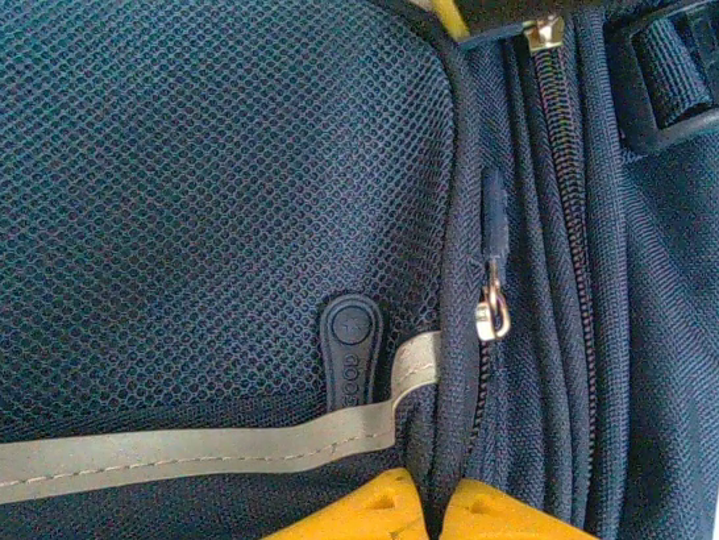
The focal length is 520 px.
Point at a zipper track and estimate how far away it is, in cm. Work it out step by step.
Position in the image: (555, 91)
Opposite edges: (550, 51), (596, 405)
Span in the image = √((596 − 550)² + (405 − 51)²) = 357 px
True span ≈ 8.1 cm
Depth = focal length × true span ÷ span in the image = 520 × 8.1 ÷ 357 = 11.8 cm
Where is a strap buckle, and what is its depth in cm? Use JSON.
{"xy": [694, 71], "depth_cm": 12.5}
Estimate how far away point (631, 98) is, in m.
0.131
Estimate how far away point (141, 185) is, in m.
0.110
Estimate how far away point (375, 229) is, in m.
0.116
